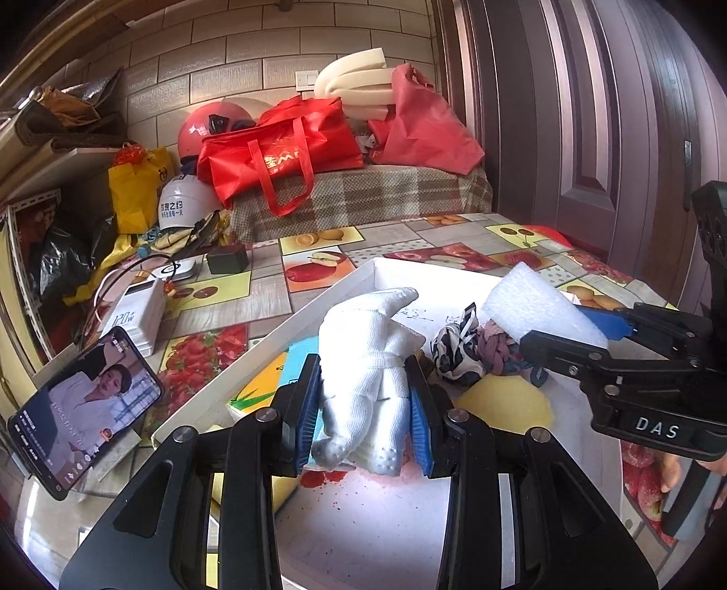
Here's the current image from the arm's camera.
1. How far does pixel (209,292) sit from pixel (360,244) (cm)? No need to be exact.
28 centimetres
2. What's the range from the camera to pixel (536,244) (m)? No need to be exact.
0.48 metres
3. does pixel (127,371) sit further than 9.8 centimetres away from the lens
yep
